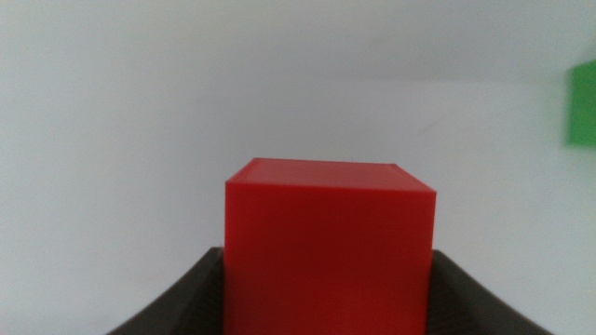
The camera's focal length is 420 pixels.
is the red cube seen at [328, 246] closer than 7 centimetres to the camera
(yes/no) no
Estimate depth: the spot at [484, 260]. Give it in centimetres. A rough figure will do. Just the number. 26
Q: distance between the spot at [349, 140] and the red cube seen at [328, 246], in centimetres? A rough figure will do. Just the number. 16
